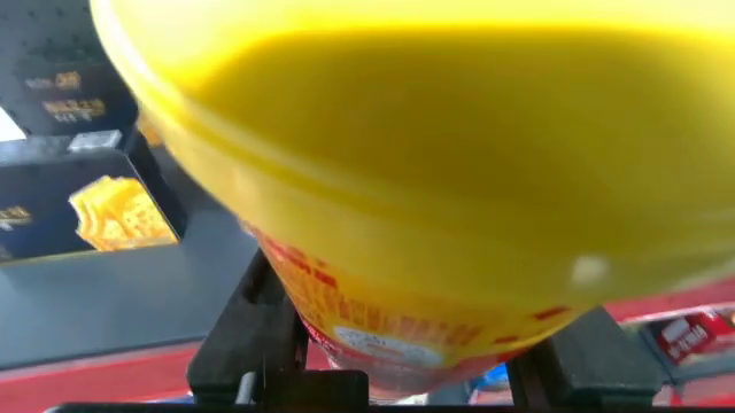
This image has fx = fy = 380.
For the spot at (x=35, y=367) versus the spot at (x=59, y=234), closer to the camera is the spot at (x=35, y=367).
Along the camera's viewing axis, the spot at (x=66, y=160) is 249 millimetres out.
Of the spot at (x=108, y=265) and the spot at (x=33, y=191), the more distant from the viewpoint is the spot at (x=108, y=265).
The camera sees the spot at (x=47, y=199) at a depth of 266 millimetres.
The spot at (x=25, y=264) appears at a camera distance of 303 millimetres.
